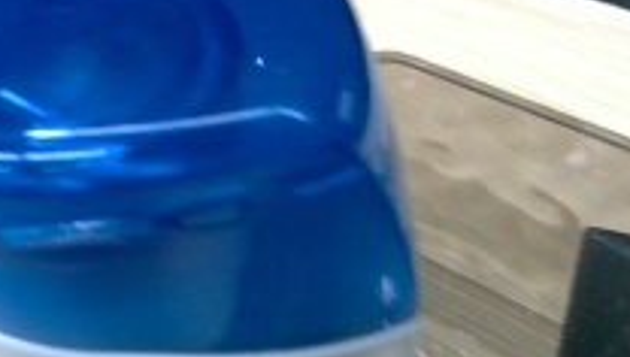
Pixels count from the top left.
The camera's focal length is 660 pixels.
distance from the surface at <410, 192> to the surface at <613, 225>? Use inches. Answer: 2.4
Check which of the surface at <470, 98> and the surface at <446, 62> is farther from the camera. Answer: surface at <446, 62>
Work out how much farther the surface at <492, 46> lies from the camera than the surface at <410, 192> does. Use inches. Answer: 3.7
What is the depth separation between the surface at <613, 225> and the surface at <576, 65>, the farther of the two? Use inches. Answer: 4.8
